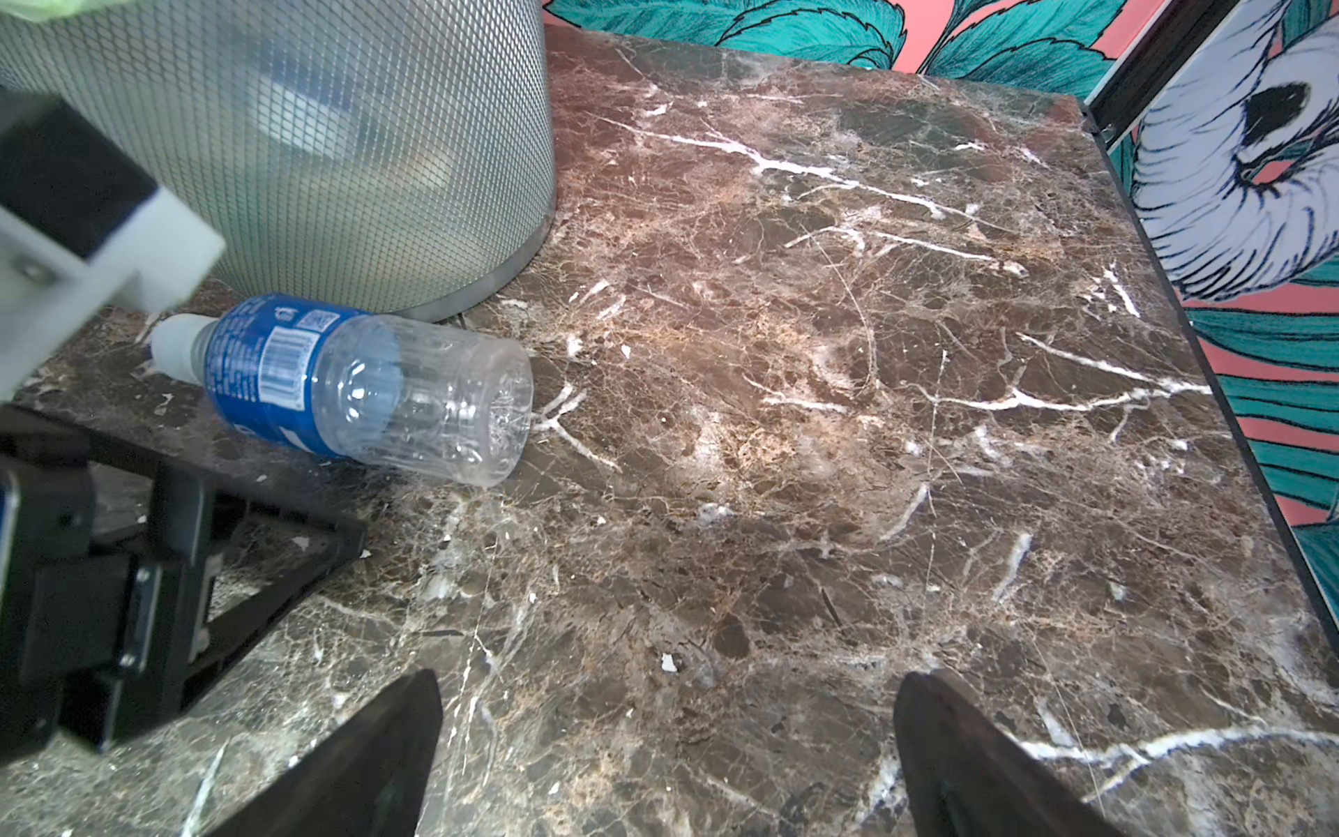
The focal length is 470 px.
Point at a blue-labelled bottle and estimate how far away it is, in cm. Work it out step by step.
Pixel: (328, 379)
Edges: (326, 455), (354, 309)
Span in the image = sqrt((354 - 326)^2 + (455 - 309)^2) = 149 px
Real span ≈ 6.0 cm
Distance = focal length * real span / span in the image = 470 * 6.0 / 149 = 18.9 cm
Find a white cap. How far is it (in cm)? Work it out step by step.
Pixel: (178, 329)
Edges: (172, 377), (187, 313)
Span in the image = sqrt((187 - 172)^2 + (377 - 313)^2) = 66 px
Real span ≈ 2.6 cm
Distance = focal length * real span / span in the image = 470 * 2.6 / 66 = 18.5 cm
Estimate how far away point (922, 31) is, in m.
0.432
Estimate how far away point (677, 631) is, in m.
0.212
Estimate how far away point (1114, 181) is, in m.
0.372
